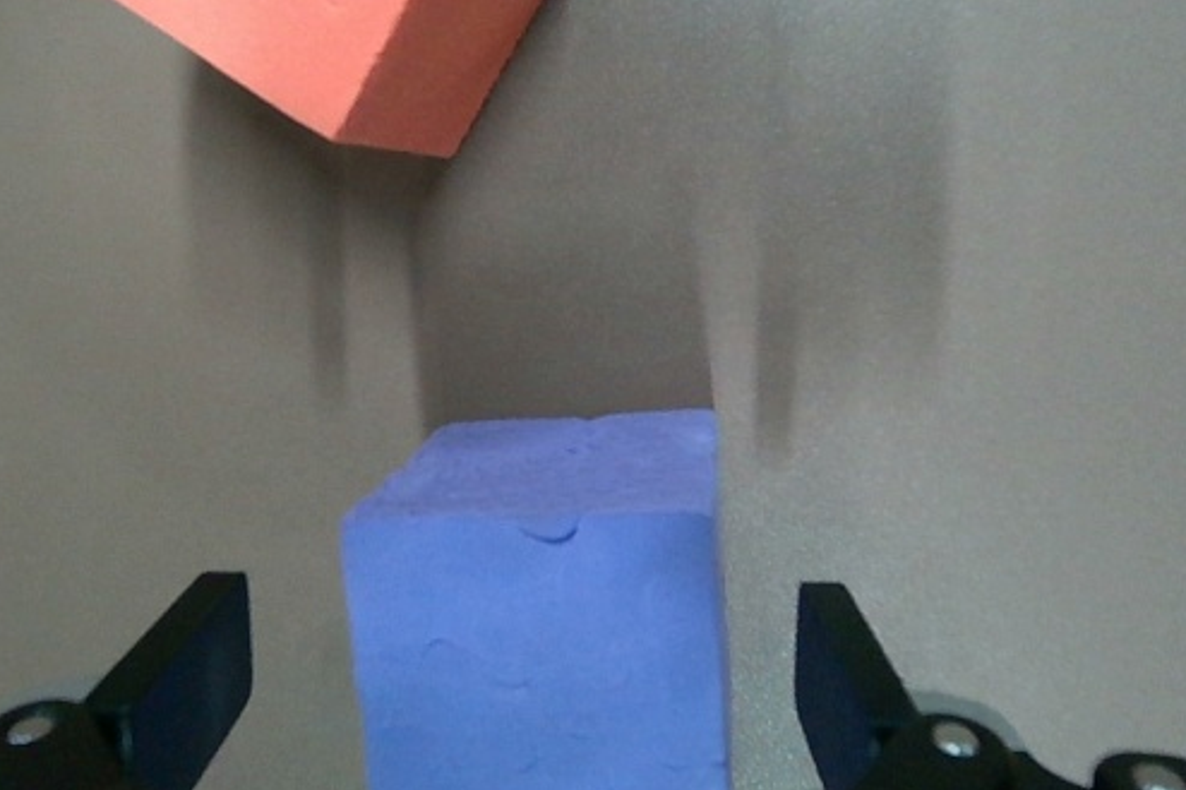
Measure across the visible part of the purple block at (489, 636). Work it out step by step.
Real size: about 5.9 cm
Edges: (352, 644), (721, 625)
Apparent size = sqrt((721 - 352)^2 + (644 - 625)^2) = 369 px
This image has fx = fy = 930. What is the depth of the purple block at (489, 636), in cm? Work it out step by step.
Depth = focal length * real size / apparent size = 930 * 5.9 / 369 = 14.9 cm
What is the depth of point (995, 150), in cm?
18.1
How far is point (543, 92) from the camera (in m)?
0.192
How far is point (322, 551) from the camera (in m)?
0.211
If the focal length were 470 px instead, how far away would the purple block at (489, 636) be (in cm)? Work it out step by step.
Depth = focal length * real size / apparent size = 470 * 5.9 / 369 = 7.5 cm
